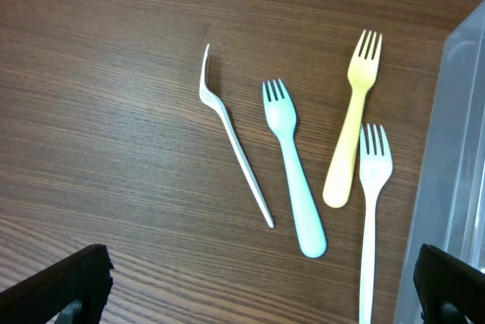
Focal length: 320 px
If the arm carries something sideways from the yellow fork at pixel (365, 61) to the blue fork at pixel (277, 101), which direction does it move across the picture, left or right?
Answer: left
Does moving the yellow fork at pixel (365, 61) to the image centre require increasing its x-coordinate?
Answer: no
